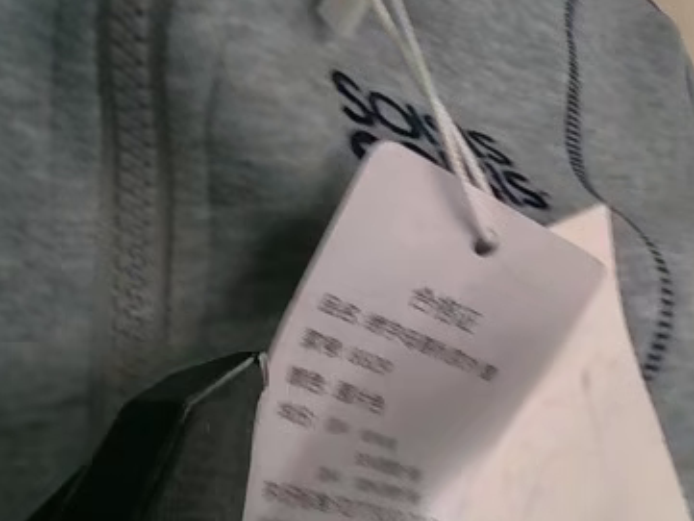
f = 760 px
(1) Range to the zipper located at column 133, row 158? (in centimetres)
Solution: It's about 11.2 centimetres away.
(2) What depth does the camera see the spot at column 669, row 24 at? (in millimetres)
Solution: About 254 millimetres from the camera.
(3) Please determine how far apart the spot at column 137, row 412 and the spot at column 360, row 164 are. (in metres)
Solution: My estimate is 0.065 metres.
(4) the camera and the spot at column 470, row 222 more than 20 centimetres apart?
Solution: Nope
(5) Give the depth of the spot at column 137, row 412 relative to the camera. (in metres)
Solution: It's about 0.075 metres away.
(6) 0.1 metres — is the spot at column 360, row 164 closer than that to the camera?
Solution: Nope
